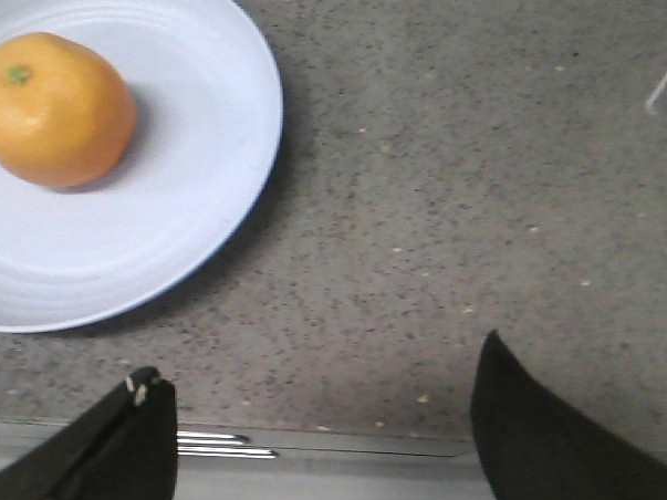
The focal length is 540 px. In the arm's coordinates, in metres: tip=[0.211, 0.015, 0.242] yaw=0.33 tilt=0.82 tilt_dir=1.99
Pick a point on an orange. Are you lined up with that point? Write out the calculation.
Orange: at (53, 111)
Going straight down, the gripper lands at: (352, 461)
Offset right in the image ≈ -0.125 m
Offset up in the image ≈ 0.145 m
Image right, in the arm's axes = (cos(yaw), sin(yaw)) = (cos(0.33), sin(0.33)) = (0.946, 0.324)
Image up, in the arm's axes = (-sin(yaw), cos(yaw)) = (-0.324, 0.946)
Move = offset right × image right + offset up × image up = -0.125 × (0.946, 0.324) + 0.145 × (-0.324, 0.946) = (-0.165, 0.097) m
Target = tip + move = (0.211, 0.015) + (-0.165, 0.097) = (0.046, 0.112) m
Distance to move = √((-0.165)² + 0.097²) = 0.191 m
Lined up (within 0.02 m)? 0.191 ≥ 0.02, so no
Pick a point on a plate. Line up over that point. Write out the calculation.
Plate: at (53, 260)
Going straight down, the gripper lands at: (352, 461)
Offset right in the image ≈ -0.147 m
Offset up in the image ≈ 0.099 m
Image right, in the arm's axes = (cos(yaw), sin(yaw)) = (cos(0.33), sin(0.33)) = (0.946, 0.324)
Image up, in the arm's axes = (-sin(yaw), cos(yaw)) = (-0.324, 0.946)
Move = offset right × image right + offset up × image up = -0.147 × (0.946, 0.324) + 0.099 × (-0.324, 0.946) = (-0.171, 0.046) m
Target = tip + move = (0.211, 0.015) + (-0.171, 0.046) = (0.040, 0.061) m
Distance to move = √((-0.171)² + 0.046²) = 0.177 m
Lined up to begin with (within 0.02 m)? 0.177 ≥ 0.02, so no
